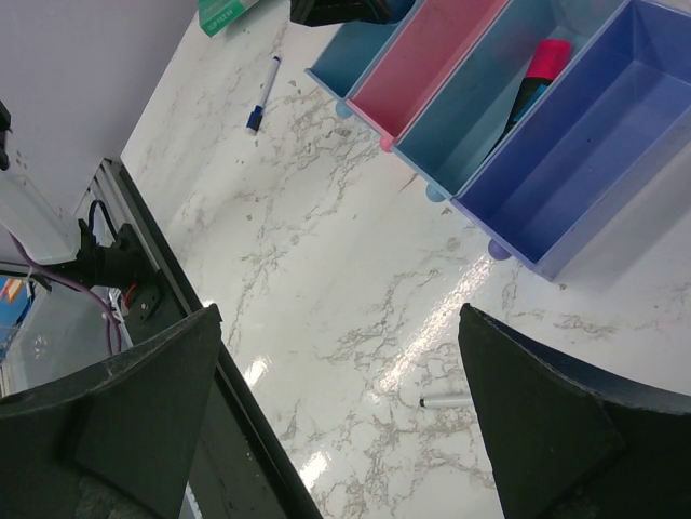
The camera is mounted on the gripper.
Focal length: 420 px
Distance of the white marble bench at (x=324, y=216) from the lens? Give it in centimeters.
47.5 cm
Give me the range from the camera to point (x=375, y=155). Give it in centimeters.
44.7 cm
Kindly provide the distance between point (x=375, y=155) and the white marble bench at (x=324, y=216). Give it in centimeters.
8.8 cm
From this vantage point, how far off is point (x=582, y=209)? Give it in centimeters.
31.6 cm
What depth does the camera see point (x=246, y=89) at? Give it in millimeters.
608 mm
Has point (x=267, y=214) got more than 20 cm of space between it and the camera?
yes
